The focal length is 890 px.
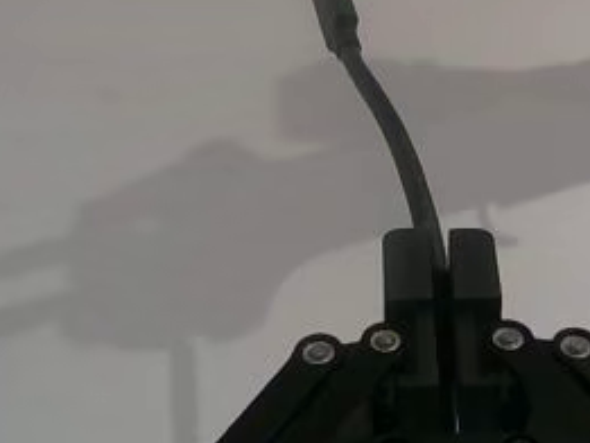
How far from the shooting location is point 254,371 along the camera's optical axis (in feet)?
1.096

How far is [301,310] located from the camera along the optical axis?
350 millimetres

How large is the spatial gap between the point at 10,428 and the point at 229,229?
0.386 ft

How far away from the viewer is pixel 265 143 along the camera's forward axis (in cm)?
43.7

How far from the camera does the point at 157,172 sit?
1.413ft

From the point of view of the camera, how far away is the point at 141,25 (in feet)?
1.791

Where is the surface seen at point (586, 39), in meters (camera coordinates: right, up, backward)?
(0.150, 0.093, -0.438)

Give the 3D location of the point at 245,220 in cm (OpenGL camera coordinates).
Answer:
(-2.1, 0.1, -39.6)

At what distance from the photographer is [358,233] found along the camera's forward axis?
37.4cm

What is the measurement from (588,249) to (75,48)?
0.326 m

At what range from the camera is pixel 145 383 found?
338 mm

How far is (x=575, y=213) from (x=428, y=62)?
0.449 ft

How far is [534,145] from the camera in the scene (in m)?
0.385

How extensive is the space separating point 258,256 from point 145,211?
0.208ft

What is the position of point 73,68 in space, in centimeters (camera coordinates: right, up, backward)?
(-12.1, 8.5, -50.7)

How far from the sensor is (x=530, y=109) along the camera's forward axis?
405 millimetres
